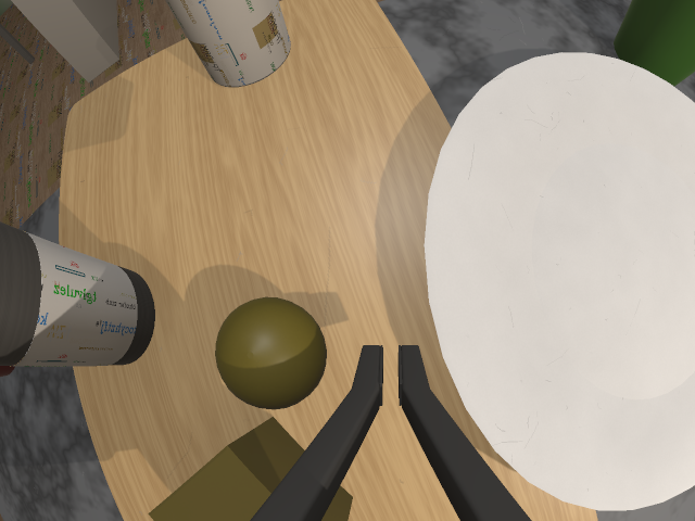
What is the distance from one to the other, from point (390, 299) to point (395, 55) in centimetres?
13.8

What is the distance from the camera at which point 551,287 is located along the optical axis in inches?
5.57

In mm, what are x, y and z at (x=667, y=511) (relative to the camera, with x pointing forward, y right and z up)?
(107, 177, -147)

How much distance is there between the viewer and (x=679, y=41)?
0.380 feet

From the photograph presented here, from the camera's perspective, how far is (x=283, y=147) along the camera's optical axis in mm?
175

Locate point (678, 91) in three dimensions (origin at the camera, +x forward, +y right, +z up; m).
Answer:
(0.136, 0.203, 0.108)

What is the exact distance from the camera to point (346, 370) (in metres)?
0.148

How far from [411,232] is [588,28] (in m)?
0.214

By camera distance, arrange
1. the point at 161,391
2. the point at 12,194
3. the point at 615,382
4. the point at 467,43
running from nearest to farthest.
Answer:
the point at 615,382 < the point at 161,391 < the point at 467,43 < the point at 12,194

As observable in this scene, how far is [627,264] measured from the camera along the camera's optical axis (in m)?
0.139

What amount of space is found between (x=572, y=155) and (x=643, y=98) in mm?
73

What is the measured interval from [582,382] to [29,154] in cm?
200.8

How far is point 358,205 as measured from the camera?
0.163 m

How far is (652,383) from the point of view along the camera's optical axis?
0.124 meters

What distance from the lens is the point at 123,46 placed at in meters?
1.243

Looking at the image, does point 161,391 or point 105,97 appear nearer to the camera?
point 161,391

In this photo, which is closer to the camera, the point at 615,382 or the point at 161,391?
the point at 615,382
